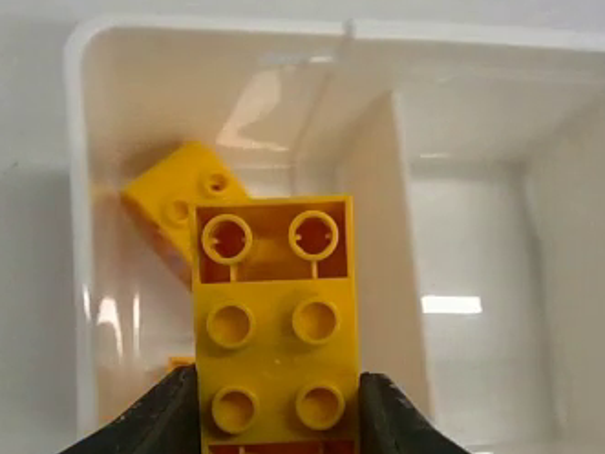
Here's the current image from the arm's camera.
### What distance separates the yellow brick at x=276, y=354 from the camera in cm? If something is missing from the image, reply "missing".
13.7 cm

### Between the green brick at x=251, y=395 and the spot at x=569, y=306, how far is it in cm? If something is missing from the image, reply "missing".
missing

